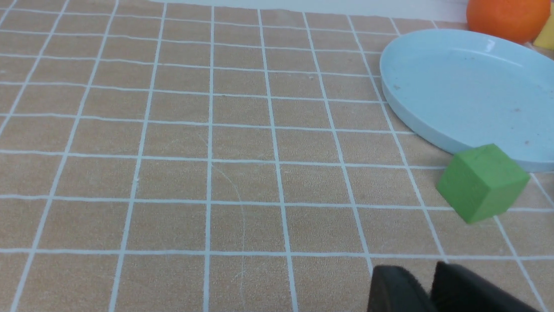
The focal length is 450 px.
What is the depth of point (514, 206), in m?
0.30
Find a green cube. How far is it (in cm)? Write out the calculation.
Position in the image: (483, 182)
Opposite edges: (456, 210), (506, 154)
Apparent size = sqrt((506 - 456)^2 + (210 - 154)^2) = 75 px
Physical size ≈ 4.5 cm
Distance from the camera = focal length * physical size / apparent size = 450 * 4.5 / 75 = 27.0 cm
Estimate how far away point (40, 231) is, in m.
0.25
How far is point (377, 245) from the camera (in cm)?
26.5
